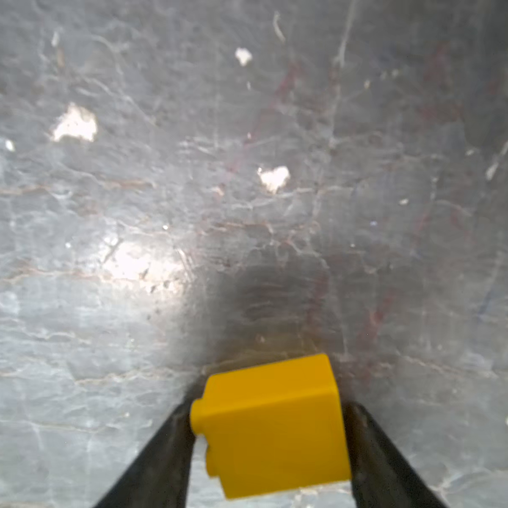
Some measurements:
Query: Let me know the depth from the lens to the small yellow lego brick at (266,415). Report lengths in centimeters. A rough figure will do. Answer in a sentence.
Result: It's about 8 cm away.
